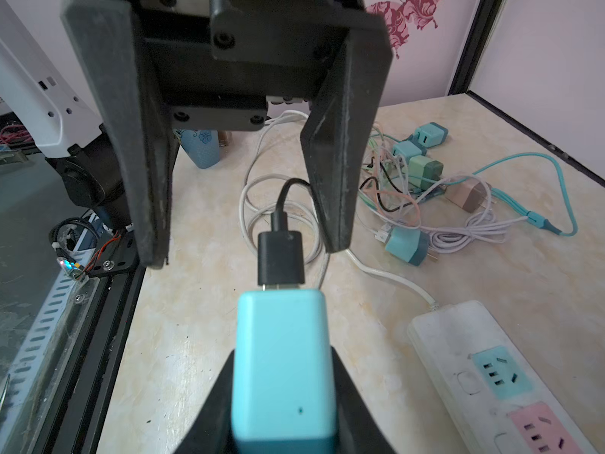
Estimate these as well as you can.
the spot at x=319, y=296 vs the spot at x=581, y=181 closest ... The spot at x=319, y=296.
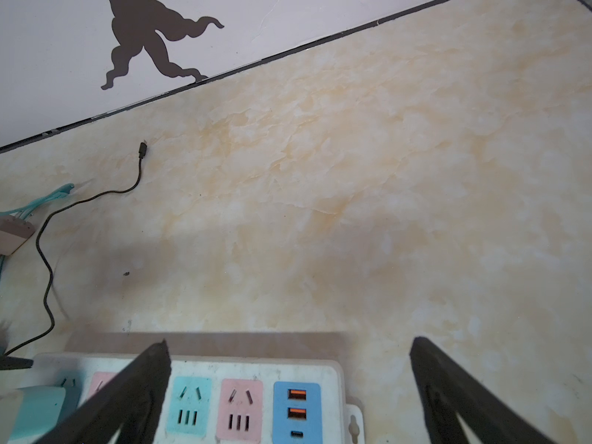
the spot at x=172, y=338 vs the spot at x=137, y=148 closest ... The spot at x=172, y=338.
